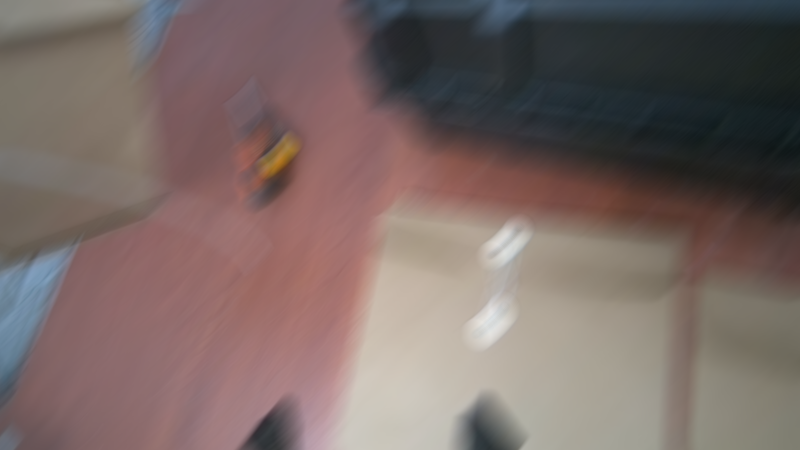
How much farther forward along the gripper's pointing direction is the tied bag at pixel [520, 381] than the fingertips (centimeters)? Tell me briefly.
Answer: 13.1 centimeters.
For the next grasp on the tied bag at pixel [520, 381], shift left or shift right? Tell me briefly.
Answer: Right, judging by the image.
